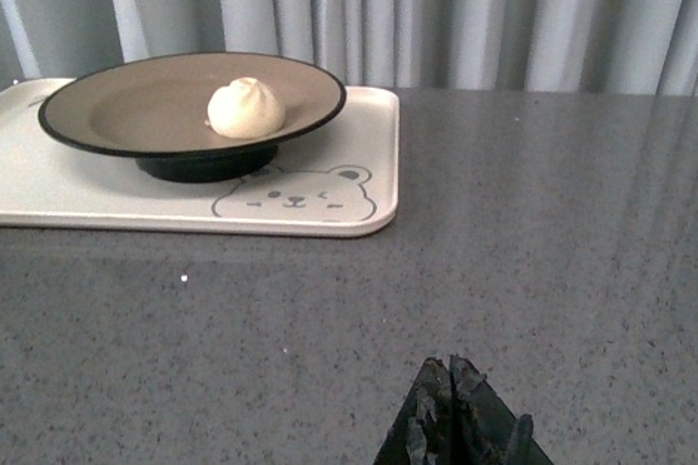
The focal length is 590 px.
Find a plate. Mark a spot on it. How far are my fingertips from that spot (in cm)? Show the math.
Where the fingertips would meet: pixel (431, 373), depth ≈ 10.0 cm
Plate: pixel (138, 110), depth ≈ 49.2 cm
Forward = object depth - fingertip depth = 49.2 - 10.0 = 39.2 cm
Right of the fingertips ≈ -21.4 cm
Down from the fingertips ≈ -13.1 cm
Straight-line distance = sqrt(forward^2 + right^2 + down^2) = sqrt(39.2^2 + (-21.4)^2 + (-13.1)^2) = 46.5 cm
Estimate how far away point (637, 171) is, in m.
0.486
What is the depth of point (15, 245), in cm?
37.0
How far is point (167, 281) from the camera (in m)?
0.341
